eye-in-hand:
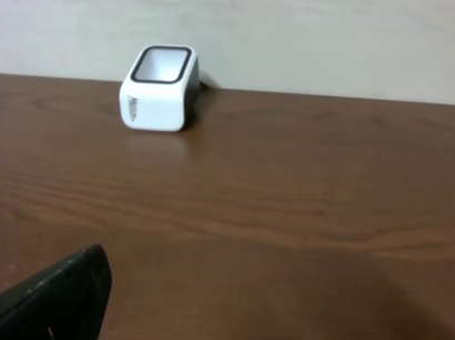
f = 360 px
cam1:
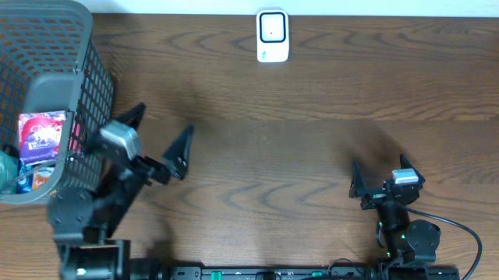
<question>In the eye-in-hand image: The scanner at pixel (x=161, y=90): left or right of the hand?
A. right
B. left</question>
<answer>B. left</answer>
